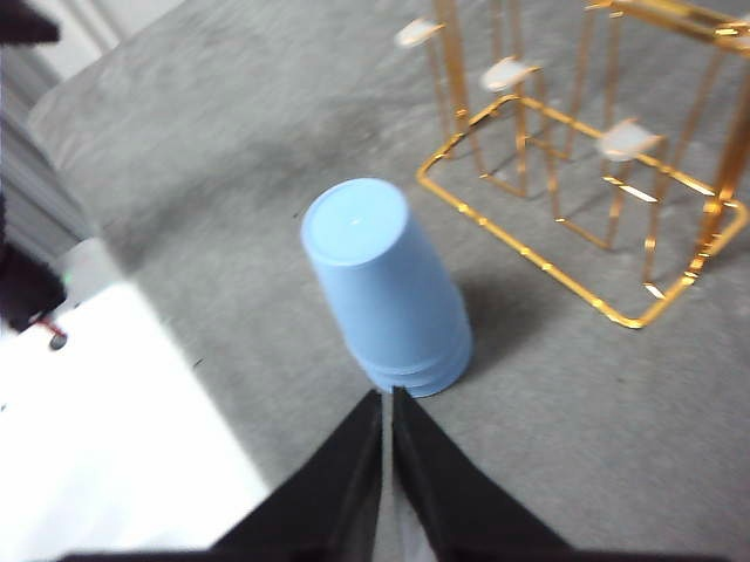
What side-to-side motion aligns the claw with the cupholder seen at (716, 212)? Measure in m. right 0.197
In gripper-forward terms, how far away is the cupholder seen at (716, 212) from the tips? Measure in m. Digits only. 0.204
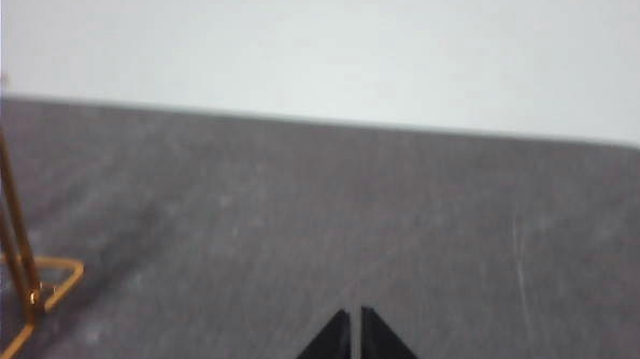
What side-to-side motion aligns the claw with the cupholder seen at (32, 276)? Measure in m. left 0.243
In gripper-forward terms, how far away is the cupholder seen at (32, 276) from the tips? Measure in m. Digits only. 0.222
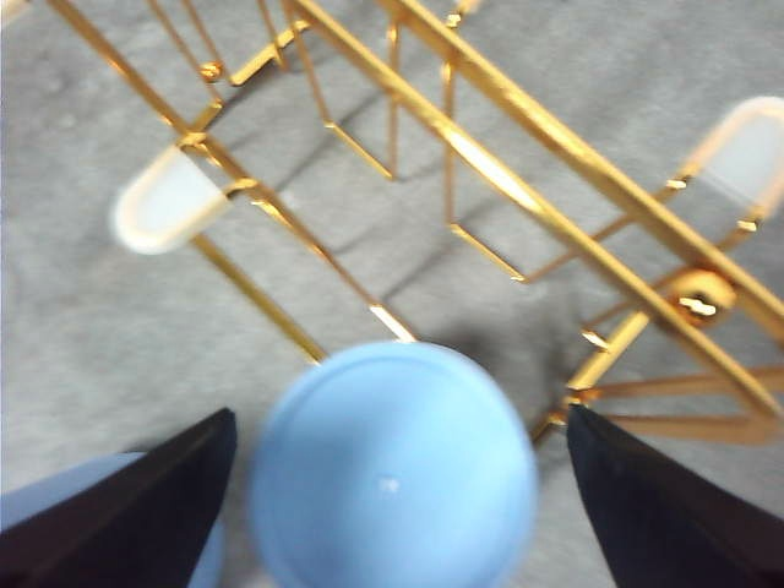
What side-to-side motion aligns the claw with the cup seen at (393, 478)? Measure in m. left 0.003
